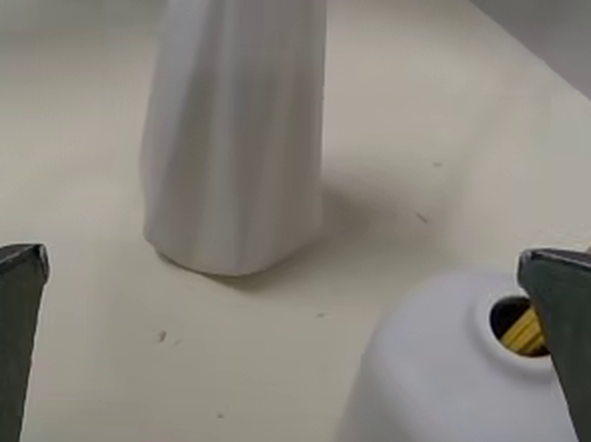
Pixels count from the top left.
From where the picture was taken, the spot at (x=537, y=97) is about 43 centimeters away.
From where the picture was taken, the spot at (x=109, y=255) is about 32 centimeters away.
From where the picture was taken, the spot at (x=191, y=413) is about 28 centimeters away.
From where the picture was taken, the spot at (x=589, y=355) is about 9 centimeters away.
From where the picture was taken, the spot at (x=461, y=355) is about 20 centimeters away.
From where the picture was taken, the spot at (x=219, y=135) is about 27 centimeters away.
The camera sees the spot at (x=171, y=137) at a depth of 28 centimeters.
